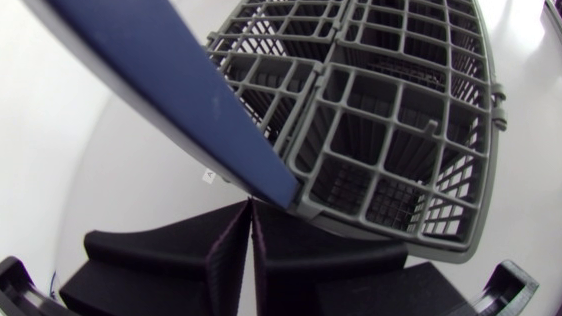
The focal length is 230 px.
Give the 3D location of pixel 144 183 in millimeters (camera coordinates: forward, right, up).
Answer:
(268, -184, -38)

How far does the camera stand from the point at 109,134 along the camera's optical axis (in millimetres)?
349

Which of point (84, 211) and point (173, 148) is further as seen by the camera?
point (84, 211)

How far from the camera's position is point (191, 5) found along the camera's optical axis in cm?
40.7

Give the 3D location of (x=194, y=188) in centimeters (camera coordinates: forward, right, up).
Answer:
(23.7, -9.5, -3.5)

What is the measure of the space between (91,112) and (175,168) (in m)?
0.341

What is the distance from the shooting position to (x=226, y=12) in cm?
33.8

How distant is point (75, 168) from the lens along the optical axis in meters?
0.367

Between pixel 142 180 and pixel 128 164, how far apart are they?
2.13 inches

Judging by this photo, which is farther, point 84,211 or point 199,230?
point 84,211

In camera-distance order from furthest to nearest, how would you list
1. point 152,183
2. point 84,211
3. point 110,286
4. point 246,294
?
point 84,211
point 152,183
point 246,294
point 110,286

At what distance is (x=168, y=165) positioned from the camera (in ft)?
0.858

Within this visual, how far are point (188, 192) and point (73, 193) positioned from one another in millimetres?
387

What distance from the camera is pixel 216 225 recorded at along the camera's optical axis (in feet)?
0.220

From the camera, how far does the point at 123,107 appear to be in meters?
0.358

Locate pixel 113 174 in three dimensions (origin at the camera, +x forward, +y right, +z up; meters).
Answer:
(0.303, -0.278, -0.032)

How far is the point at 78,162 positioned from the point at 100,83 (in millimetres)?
194

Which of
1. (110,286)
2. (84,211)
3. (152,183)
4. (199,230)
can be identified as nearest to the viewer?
(110,286)

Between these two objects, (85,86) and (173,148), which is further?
(85,86)

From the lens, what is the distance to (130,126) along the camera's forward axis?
324 millimetres

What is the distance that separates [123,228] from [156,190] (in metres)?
0.090

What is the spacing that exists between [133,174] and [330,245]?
326mm

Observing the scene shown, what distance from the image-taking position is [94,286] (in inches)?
1.10
